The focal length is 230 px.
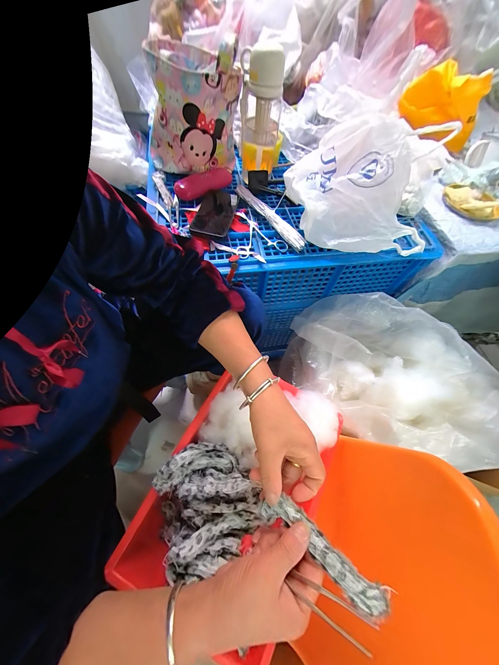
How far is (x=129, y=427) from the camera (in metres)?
0.479

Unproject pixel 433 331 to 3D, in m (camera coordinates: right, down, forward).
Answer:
(0.405, -0.002, 0.500)

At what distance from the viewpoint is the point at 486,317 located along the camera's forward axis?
0.835 meters

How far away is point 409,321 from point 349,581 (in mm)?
473

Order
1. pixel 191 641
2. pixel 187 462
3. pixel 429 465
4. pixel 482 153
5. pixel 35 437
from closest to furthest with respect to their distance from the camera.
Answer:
pixel 191 641 → pixel 35 437 → pixel 429 465 → pixel 187 462 → pixel 482 153

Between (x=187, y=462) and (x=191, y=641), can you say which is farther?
(x=187, y=462)

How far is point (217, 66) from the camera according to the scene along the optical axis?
0.412m

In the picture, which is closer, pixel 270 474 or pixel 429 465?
pixel 270 474

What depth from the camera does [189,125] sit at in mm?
469

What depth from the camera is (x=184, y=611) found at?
21.3cm

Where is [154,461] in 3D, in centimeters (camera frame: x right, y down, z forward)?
(-29.9, 40.6, 71.3)

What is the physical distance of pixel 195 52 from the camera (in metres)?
0.488

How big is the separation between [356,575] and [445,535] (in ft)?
0.399

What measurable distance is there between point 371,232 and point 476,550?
0.476m

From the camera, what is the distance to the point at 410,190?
20.76 inches

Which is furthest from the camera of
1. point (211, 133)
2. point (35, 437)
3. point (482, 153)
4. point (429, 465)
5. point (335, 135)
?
point (482, 153)

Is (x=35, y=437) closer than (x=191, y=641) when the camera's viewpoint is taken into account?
No

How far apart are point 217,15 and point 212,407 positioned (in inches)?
37.12

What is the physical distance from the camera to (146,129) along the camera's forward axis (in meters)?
0.856

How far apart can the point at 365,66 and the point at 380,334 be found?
580 millimetres

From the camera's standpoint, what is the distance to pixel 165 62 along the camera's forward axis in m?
0.405

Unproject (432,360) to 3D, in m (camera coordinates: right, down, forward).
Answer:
(0.427, 0.066, 0.529)

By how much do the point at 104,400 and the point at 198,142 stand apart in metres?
0.552
